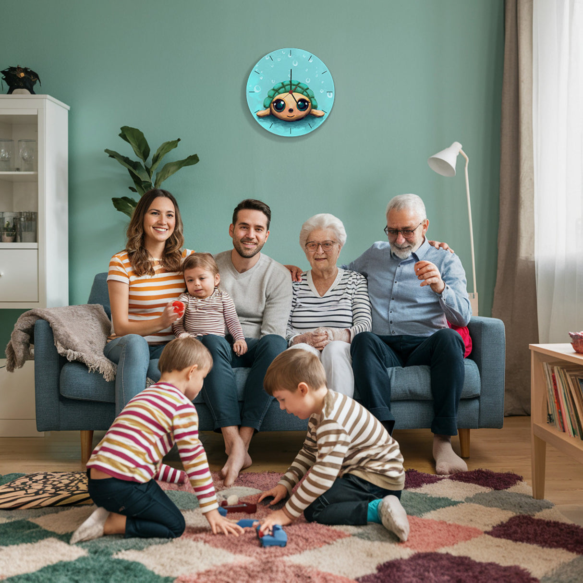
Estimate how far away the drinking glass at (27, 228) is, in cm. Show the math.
Opposite edges: (28, 211), (27, 242)
Real span ≈ 17.5 cm
Apparent span = sqrt((28 - 27)^2 + (242 - 211)^2) = 31 px
Focal length ≈ 540 px
Depth = focal length * real span / apparent span = 540 * 17.5 / 31 = 304.8 cm
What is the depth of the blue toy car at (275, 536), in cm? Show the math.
Opposite edges: (258, 538), (287, 538)
Real span ≈ 7.2 cm
Apparent span = 287 - 258 = 29 px
Depth = focal length * real span / apparent span = 540 * 7.2 / 29 = 134.1 cm
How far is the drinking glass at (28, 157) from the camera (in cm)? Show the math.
Opposite edges: (27, 139), (27, 171)
Real span ≈ 18.4 cm
Apparent span = 171 - 139 = 32 px
Depth = focal length * real span / apparent span = 540 * 18.4 / 32 = 310.5 cm
